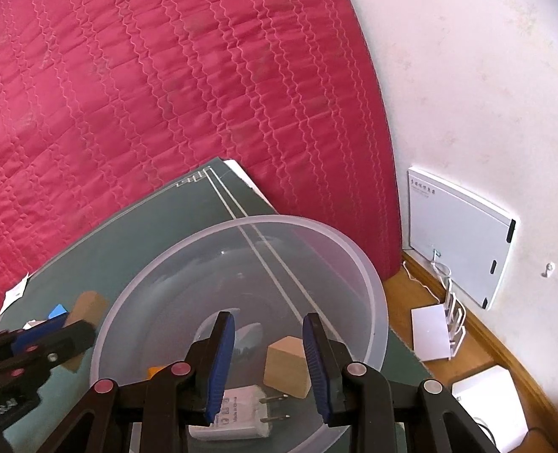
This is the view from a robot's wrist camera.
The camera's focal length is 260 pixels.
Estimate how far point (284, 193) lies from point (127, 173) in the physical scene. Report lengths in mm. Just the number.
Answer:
407
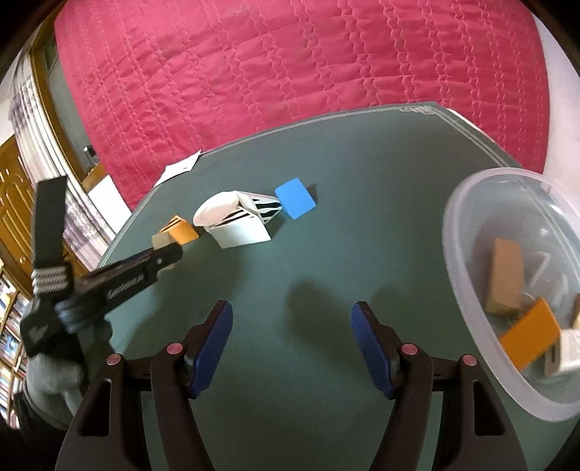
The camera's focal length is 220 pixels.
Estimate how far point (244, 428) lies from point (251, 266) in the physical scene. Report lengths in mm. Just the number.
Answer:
140
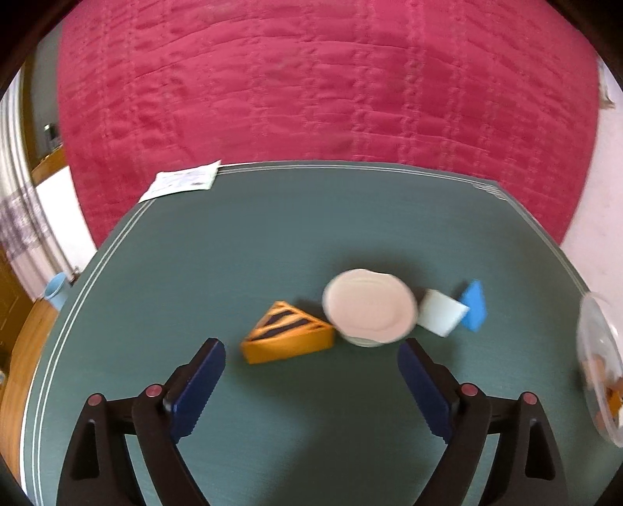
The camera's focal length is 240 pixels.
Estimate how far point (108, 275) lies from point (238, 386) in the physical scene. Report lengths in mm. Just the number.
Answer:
221
